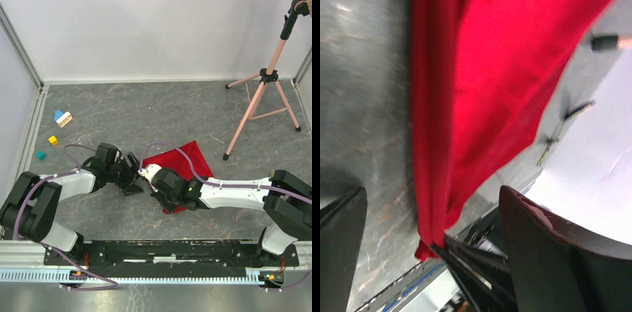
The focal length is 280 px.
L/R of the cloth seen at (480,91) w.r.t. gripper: Right.
